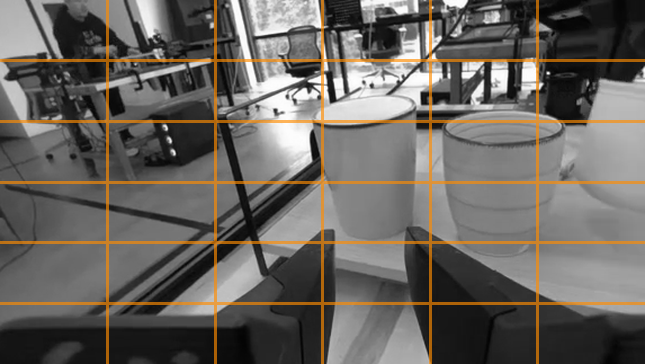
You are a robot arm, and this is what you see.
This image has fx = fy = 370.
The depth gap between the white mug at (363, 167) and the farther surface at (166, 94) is 3.29m.
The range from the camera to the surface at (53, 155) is 4.43m.
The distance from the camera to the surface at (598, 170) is 0.27m.
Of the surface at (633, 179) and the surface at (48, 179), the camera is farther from the surface at (48, 179).
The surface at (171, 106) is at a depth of 3.27m.
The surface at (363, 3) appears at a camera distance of 3.93m.
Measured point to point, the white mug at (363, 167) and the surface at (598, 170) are 0.18m apart.
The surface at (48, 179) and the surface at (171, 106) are 1.60m apart.
